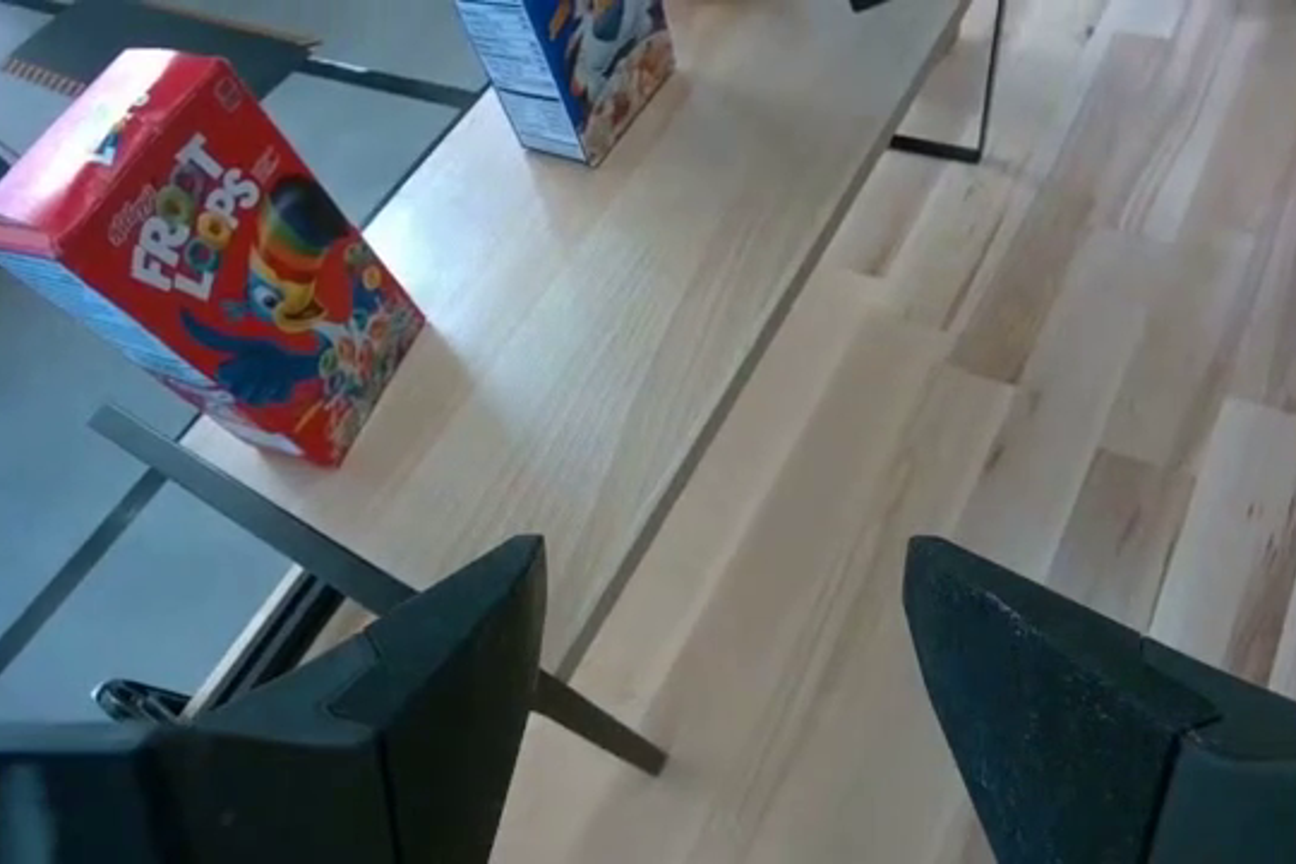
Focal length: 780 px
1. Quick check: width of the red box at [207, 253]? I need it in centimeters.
8.0 cm
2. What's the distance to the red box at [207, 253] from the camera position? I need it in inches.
8.7 in from the camera.
